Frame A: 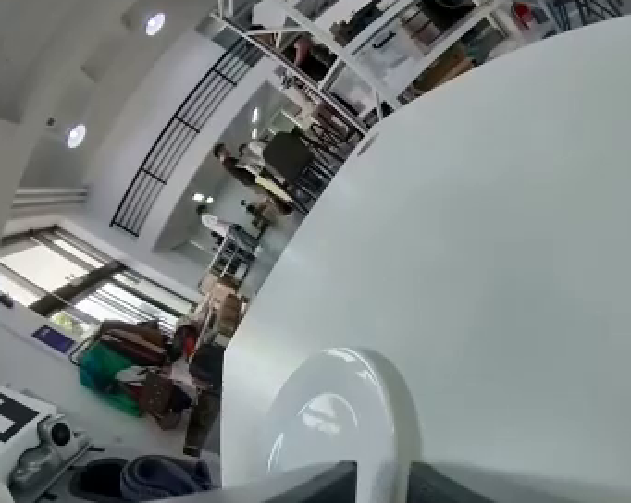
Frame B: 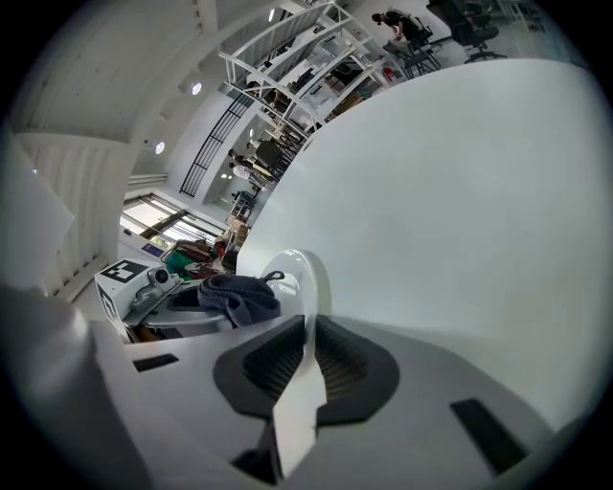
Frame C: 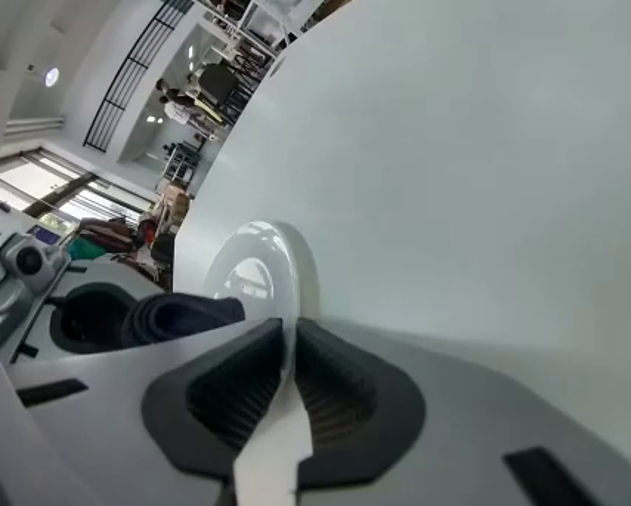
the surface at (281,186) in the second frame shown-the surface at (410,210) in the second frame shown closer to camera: The surface at (410,210) in the second frame shown.
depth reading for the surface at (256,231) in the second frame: 49 centimeters.
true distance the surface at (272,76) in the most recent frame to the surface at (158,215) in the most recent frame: 299 centimeters.
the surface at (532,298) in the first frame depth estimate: 10 centimeters.
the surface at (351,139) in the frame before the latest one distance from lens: 22 centimeters.
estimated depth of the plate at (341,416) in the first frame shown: 15 centimeters.
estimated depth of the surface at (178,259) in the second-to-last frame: 229 centimeters.
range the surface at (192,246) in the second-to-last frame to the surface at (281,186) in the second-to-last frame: 331 centimeters.
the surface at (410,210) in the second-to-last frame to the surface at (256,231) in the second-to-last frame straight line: 47 centimeters.
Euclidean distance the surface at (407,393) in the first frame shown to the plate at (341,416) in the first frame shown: 5 centimeters.
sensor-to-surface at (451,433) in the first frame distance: 9 centimeters.
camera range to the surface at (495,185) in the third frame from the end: 17 centimeters.
